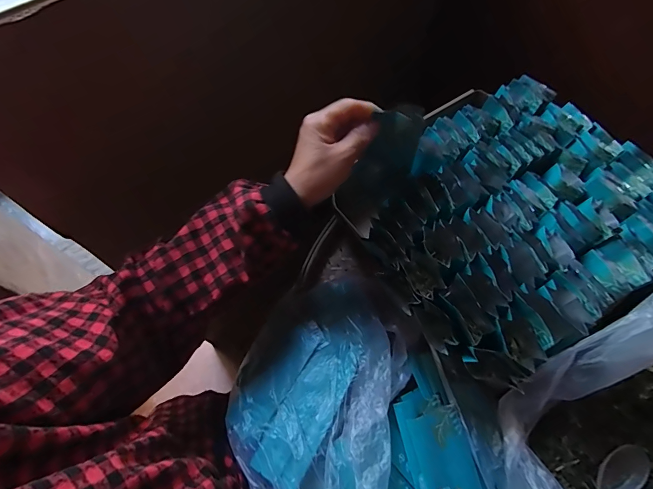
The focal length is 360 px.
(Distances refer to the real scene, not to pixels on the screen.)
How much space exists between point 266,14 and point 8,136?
35.3 centimetres

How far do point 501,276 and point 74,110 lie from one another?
0.520 m

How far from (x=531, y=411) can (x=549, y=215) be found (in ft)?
0.648

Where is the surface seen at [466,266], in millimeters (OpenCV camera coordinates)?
(137, 22, 352)

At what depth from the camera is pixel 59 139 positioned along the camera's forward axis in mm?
463

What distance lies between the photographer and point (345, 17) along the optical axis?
56.1 cm

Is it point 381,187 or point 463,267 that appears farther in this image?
point 381,187

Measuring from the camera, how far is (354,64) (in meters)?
0.638

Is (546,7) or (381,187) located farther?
(546,7)

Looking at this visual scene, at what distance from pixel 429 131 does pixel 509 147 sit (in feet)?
0.315

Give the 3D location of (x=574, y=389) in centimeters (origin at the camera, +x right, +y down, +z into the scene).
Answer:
(22.2, 13.0, 32.3)

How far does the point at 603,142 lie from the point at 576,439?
34.2cm

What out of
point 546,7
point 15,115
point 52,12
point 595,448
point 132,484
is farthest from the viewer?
point 546,7

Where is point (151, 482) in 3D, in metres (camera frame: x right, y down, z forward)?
(-0.116, 0.158, 0.241)

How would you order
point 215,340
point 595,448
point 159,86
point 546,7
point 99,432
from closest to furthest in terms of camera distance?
point 99,432 < point 595,448 < point 159,86 < point 546,7 < point 215,340

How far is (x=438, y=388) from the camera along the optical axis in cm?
40.9

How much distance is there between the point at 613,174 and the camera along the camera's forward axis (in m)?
0.415

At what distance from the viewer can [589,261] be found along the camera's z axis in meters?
0.370

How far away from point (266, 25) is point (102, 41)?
0.216m

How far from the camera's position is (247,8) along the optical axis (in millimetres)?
461

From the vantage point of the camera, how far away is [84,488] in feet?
0.675

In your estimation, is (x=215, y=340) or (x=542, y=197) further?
(x=215, y=340)

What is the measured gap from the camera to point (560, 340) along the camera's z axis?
319mm
